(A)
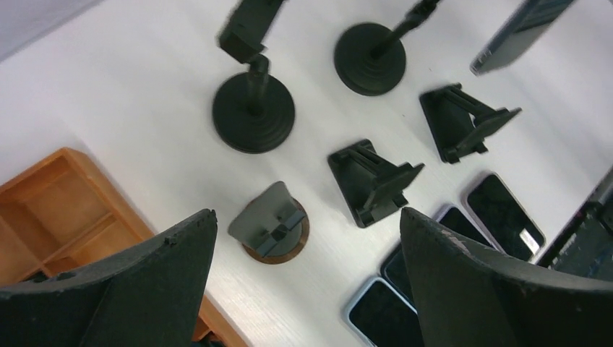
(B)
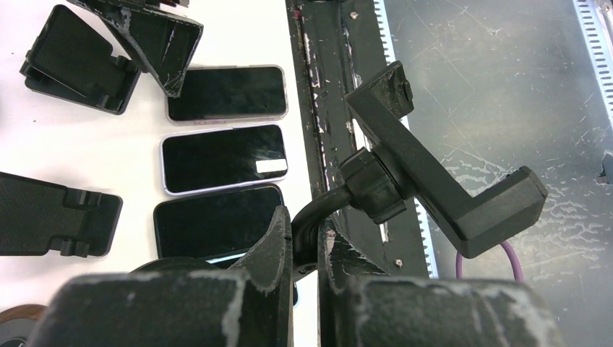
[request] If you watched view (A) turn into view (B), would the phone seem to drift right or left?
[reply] left
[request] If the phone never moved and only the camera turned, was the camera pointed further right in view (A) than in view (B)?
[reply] no
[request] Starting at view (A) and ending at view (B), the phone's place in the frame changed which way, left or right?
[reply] left
